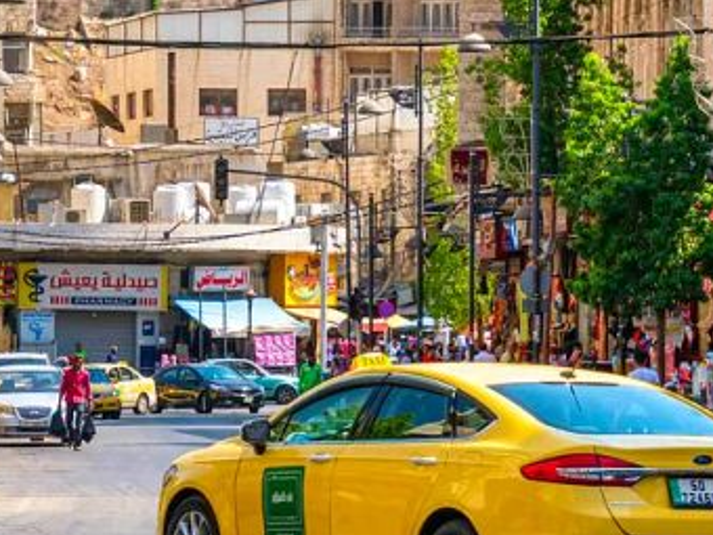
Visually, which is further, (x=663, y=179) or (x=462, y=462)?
(x=663, y=179)

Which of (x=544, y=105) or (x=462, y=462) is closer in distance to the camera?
(x=462, y=462)

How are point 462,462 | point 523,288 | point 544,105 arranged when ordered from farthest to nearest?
1. point 544,105
2. point 523,288
3. point 462,462

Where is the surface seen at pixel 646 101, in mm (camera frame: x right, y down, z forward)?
(5568, -3176, 63044)

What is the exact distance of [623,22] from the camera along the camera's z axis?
72357 millimetres

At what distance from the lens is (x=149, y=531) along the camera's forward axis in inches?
1130

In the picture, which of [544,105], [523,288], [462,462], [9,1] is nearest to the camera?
[462,462]

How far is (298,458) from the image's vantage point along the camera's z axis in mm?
19137

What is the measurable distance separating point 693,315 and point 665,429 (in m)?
46.2

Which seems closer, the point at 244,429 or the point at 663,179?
the point at 244,429

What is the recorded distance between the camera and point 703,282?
62.8 meters

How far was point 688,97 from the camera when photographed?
5745 centimetres

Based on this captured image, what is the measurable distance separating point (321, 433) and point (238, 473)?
30.3 inches

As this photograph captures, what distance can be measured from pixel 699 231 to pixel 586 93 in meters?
7.18

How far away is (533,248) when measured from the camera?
64.4 m

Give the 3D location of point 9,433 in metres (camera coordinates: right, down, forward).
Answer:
(-6.05, 2.89, 56.88)

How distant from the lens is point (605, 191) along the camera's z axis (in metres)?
59.9

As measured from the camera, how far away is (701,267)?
59310 millimetres

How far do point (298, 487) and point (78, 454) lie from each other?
3265cm

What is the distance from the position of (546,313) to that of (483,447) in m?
49.6

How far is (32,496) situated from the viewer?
35952mm

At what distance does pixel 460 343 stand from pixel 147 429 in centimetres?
1371

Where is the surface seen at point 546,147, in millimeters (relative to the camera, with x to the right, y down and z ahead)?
(4424, -2787, 76571)
